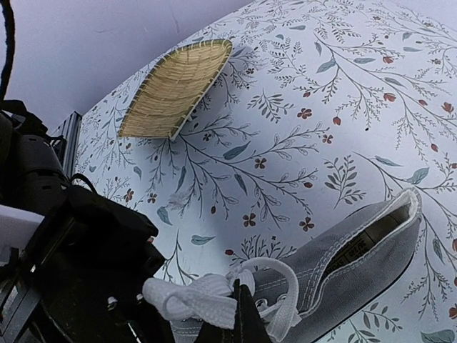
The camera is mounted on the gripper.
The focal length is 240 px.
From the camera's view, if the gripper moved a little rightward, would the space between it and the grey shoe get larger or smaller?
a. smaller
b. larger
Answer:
a
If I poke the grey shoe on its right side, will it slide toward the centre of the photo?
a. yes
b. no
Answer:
a
